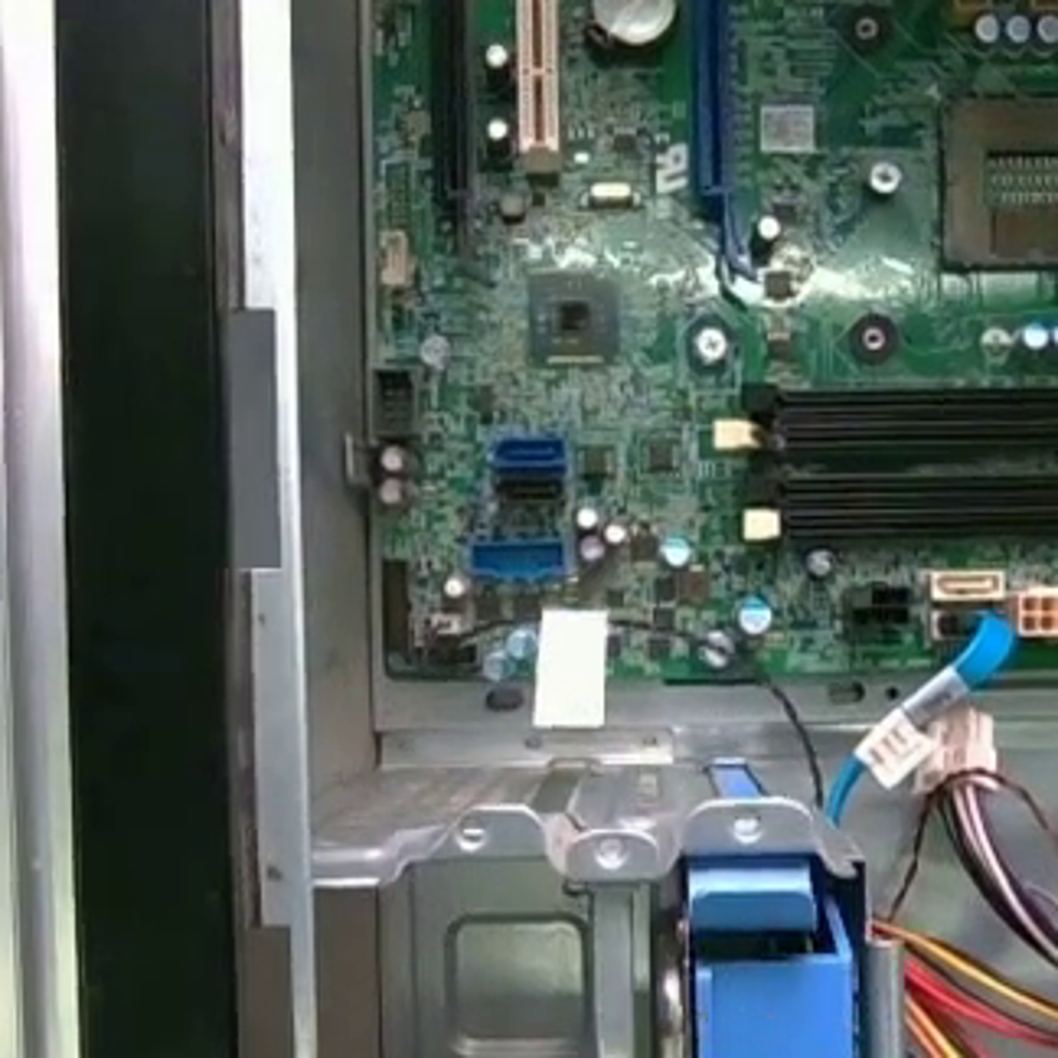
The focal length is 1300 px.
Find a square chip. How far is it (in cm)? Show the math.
Location: (1030, 161)
Edge pixels: (1031, 99), (1031, 266)
Size in the image = 266 − 99 = 167 px
Real size ≈ 4.1 cm
Depth = focal length × real size / size in the image = 1300 × 4.1 / 167 = 31.9 cm
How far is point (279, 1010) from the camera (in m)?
0.162
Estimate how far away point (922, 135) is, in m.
0.314
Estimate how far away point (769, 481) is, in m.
0.295
